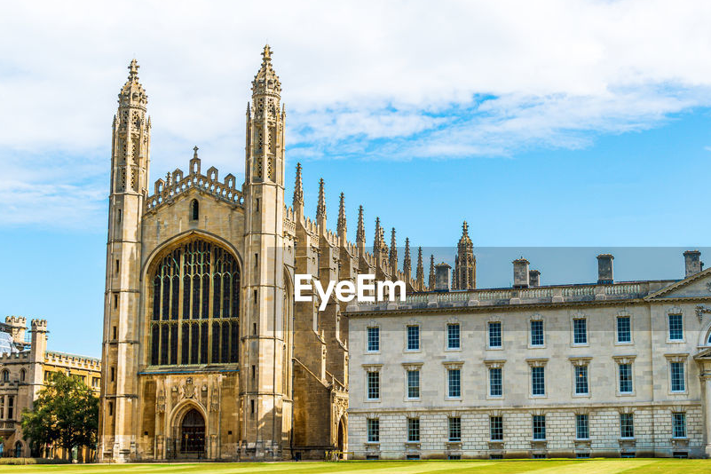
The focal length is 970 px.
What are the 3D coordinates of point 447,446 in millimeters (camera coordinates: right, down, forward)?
(5681, 12966, 58842)

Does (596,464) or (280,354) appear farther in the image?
(280,354)

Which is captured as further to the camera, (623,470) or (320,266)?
(320,266)

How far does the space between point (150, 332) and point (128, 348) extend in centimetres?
206

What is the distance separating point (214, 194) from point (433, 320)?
20.3 m

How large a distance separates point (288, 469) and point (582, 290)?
2380 centimetres

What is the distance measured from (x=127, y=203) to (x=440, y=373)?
27.1 metres

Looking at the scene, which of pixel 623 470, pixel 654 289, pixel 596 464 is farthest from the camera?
pixel 654 289

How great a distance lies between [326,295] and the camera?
73321mm

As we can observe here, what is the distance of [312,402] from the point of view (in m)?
69.0

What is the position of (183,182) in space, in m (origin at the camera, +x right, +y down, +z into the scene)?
(-12.50, -3.94, 72.20)

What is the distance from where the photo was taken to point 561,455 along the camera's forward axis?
2218 inches

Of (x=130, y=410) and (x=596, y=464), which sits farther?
(x=130, y=410)

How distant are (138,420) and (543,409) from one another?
2902 centimetres

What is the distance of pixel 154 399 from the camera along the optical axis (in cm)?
6906

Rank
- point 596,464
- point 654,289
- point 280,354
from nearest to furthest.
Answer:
point 596,464, point 654,289, point 280,354

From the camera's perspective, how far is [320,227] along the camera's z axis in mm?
74950

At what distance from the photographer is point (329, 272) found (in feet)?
241

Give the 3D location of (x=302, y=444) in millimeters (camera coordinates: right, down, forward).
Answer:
(-3821, 14896, 69255)

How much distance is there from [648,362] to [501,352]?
348 inches

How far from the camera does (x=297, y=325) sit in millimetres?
70617

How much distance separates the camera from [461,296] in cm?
6017

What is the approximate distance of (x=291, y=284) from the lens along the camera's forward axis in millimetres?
69995
